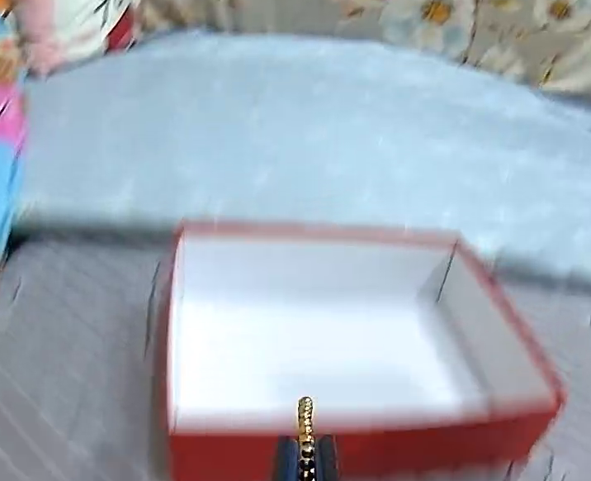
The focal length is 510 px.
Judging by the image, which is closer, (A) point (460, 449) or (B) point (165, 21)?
(A) point (460, 449)

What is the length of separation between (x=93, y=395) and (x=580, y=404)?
0.360 m

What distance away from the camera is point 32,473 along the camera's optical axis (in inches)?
9.34

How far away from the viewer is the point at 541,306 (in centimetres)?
44.9

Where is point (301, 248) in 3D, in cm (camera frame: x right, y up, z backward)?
(0.5, -0.6, -38.6)

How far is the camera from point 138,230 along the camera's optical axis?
1.427 feet

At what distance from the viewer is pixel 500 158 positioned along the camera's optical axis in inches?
28.04

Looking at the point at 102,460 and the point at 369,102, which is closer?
the point at 102,460

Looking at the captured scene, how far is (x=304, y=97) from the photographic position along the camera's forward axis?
789mm

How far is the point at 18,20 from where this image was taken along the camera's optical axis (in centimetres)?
73.2

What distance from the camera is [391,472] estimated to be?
0.262m

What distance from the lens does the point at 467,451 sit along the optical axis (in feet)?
0.859

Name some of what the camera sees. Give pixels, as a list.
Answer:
- gold bead bracelet [305, 422]

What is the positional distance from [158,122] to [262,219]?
25.5 cm

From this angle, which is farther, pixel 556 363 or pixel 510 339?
pixel 556 363

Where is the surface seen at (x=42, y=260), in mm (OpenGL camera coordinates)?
(-223, -12, -409)

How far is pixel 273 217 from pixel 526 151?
53.9 centimetres

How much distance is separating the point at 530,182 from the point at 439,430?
1.703ft
